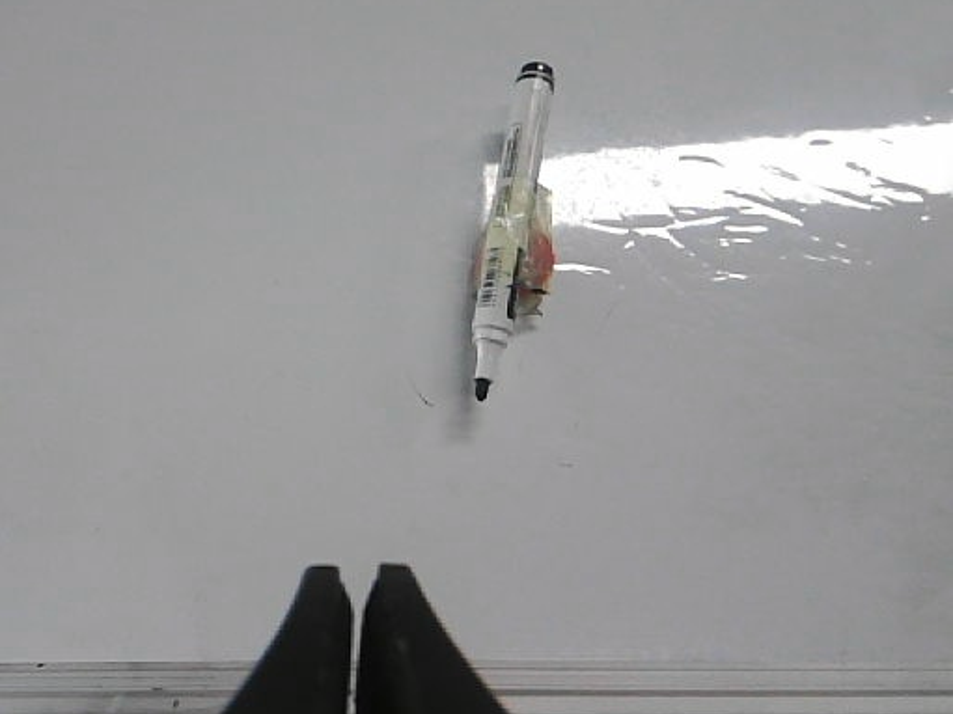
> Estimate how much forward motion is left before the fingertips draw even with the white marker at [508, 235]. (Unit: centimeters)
about 23.5 centimeters
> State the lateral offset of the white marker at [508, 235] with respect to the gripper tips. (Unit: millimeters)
right by 59 millimeters
